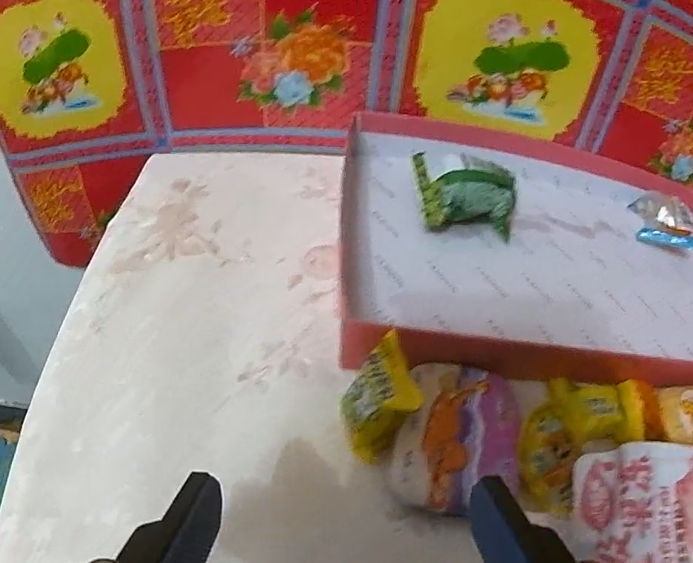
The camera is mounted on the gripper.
[request] Please determine how far apart the pink-and-white packet seen at (654, 513) and the bare marble-patterned table seen at (184, 376) are. Roughly is fine. Write numbers in words.
[reply] nineteen centimetres
[request] Say whether the bare marble-patterned table seen at (184, 376) is located less than 7.3 centimetres from the camera that shot this. Write 1 for yes and 0 for no.
[reply] 0
[request] Report the depth value at the surface at (114, 491). Roughly is fine. Write numbers in words.
[reply] fourteen centimetres
[request] In this picture, how far from the camera is the pink-and-white packet seen at (654, 513)? Roughly is fine. Write numbers in words.
[reply] twelve centimetres
